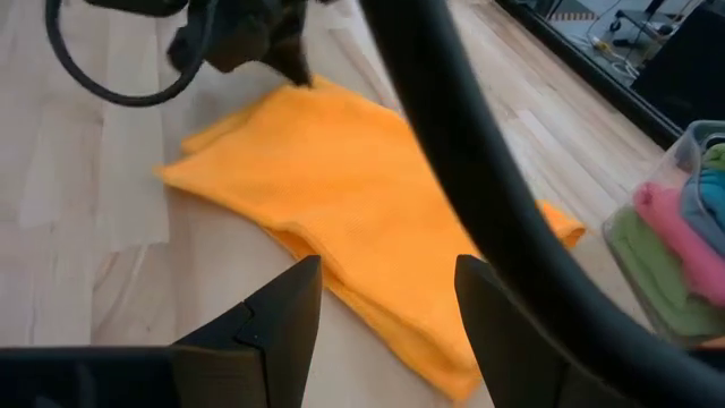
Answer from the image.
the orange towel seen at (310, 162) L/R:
left
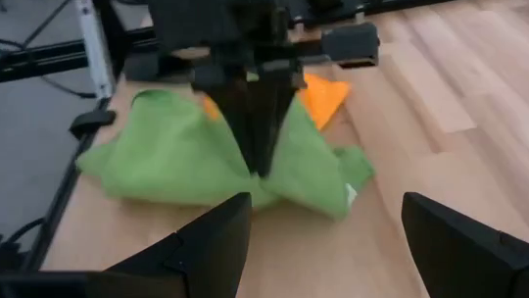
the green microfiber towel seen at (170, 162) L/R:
left
